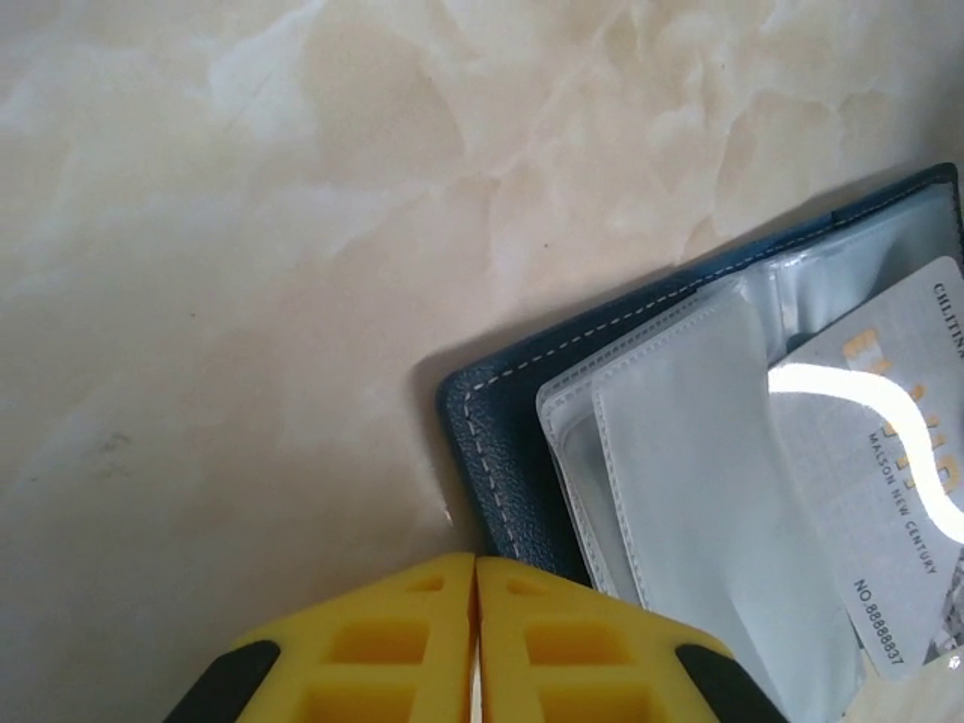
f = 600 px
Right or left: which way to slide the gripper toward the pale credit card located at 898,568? right
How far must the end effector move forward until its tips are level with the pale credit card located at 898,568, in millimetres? approx. 33 millimetres
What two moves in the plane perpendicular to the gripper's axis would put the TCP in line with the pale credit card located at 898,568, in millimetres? 98 millimetres right / 29 millimetres down
